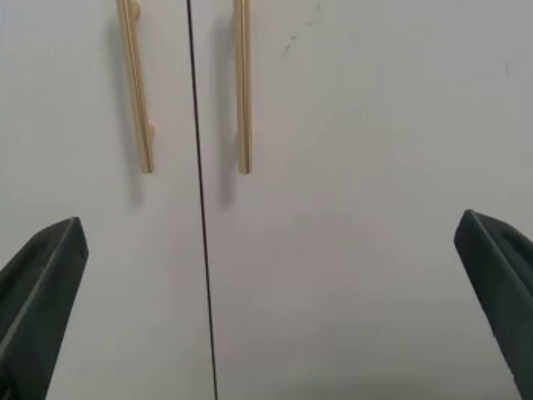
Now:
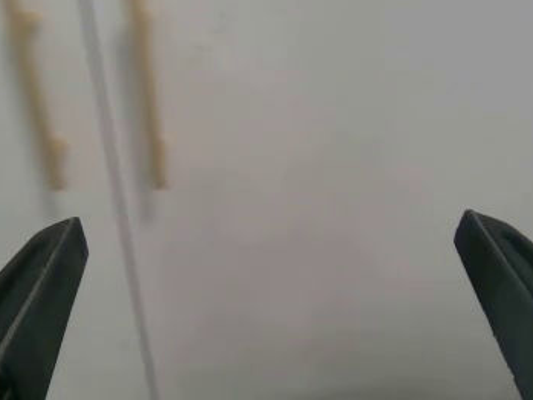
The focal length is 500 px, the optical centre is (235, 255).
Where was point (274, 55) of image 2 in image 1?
[363, 48]
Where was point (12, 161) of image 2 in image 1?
[105, 145]
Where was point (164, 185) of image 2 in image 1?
[249, 171]
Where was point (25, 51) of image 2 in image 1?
[132, 39]
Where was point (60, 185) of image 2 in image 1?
[150, 168]
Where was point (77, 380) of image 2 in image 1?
[141, 362]
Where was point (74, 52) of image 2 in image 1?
[175, 42]
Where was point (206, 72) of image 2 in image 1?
[298, 63]
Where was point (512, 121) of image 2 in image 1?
out of view
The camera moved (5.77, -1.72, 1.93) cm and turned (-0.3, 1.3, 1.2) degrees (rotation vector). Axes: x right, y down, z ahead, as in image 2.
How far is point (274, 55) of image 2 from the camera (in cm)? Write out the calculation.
In image 1: (363, 48)
Lens distortion: small
With the camera's turn undone = (363, 48) rotated by (0.3, -1.3, -1.2) degrees = (347, 44)
Disparity in x = 347 - 274 = 73 px
Pixels from centre = 347 - 235 = 112 px
Depth = (focal length * move right - pixels from centre * move ahead) / disparity = (500 * 5.77 - 112 * 1.93) / 73 = (2885 - 216.16) / 73 = 2668.84 / 73 = 36.6 cm
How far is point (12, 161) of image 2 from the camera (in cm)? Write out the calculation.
In image 1: (105, 145)
Lens distortion: small
With the camera's turn undone = (105, 145) rotated by (0.3, -1.3, -1.2) degrees = (90, 144)
Disparity in x = 90 - 12 = 78 px
Pixels from centre = 90 - 235 = -145 px
Depth = (focal length * move right - pixels from centre * move ahead) / disparity = (500 * 5.77 - (-145) * 1.93) / 78 = (2885 - (-279.85)) / 78 = 3164.85 / 78 = 40.6 cm
